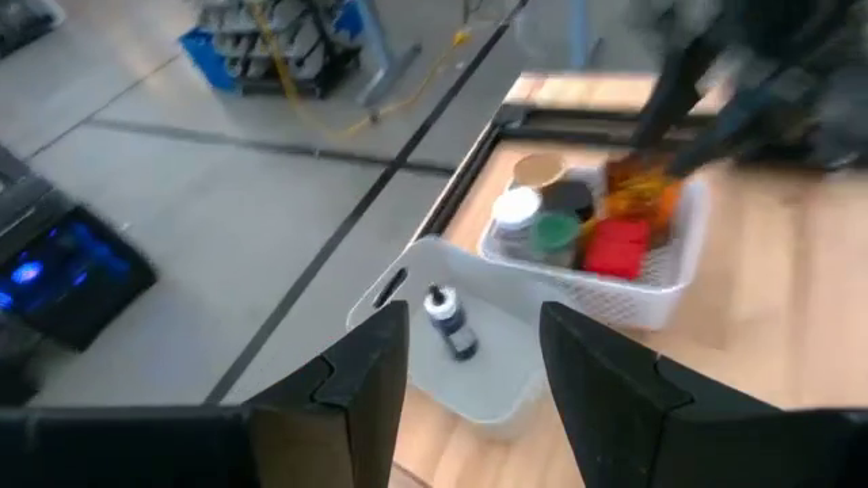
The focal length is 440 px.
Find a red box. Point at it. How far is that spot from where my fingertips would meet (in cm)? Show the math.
Where the fingertips would meet: pixel (478, 324), depth ≈ 11.0 cm
Red box: pixel (617, 250), depth ≈ 40.2 cm
Forward = object depth − fingertip depth = 40.2 − 11.0 = 29.2 cm
Right of the fingertips ≈ 15.5 cm
Down from the fingertips ≈ -1.7 cm
Distance = √(forward² + right² + down²) = √(29.2² + 15.5² + (-1.7)²) = 33.1 cm
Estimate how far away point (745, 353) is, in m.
0.39
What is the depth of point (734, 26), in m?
0.27
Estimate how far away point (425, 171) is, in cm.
213.2
